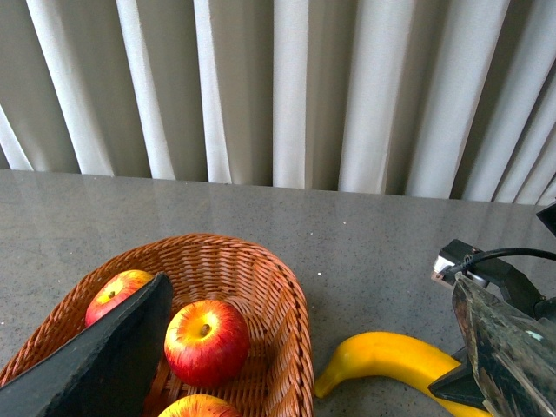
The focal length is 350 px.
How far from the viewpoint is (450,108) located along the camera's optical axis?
22.03 inches

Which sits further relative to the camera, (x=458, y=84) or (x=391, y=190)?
(x=391, y=190)

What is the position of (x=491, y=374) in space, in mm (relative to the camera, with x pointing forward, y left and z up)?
(82, -51, -39)

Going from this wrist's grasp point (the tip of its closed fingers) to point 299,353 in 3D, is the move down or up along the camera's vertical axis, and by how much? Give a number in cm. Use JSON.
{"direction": "down", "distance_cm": 9.1}

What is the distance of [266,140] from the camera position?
672 mm

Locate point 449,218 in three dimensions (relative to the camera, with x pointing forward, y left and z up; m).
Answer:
(0.593, -0.296, -0.010)

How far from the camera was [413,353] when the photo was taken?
1.058 ft

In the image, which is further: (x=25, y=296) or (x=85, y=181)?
(x=85, y=181)

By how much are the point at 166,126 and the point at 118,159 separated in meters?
0.157

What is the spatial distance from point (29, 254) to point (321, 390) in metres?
0.455

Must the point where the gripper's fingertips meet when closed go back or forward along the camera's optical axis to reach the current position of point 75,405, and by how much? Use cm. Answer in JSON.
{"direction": "back", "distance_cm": 4.2}

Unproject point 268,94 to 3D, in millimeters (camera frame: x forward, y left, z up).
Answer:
(627, 16, 215)

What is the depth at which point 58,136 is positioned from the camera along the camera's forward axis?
2.356ft

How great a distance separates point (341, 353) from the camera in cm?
33.9

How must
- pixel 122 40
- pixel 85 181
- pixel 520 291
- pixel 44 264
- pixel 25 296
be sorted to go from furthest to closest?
pixel 85 181 → pixel 122 40 → pixel 44 264 → pixel 25 296 → pixel 520 291

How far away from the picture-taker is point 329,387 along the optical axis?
0.324 metres

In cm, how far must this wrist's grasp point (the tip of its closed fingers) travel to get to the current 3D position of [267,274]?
27.6

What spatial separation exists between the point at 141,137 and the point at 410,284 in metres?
0.579

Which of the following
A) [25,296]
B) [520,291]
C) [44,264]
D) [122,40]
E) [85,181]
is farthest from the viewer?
[85,181]

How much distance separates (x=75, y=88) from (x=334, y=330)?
0.597 meters

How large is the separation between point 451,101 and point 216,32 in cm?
38.6

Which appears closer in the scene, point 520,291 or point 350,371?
point 520,291

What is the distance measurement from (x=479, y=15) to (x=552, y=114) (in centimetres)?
19.9

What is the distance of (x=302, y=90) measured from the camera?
0.560 meters

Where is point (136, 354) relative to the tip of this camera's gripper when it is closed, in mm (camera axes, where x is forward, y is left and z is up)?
(-22, 41, -11)

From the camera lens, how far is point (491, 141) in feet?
1.962

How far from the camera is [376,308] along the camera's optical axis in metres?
0.416
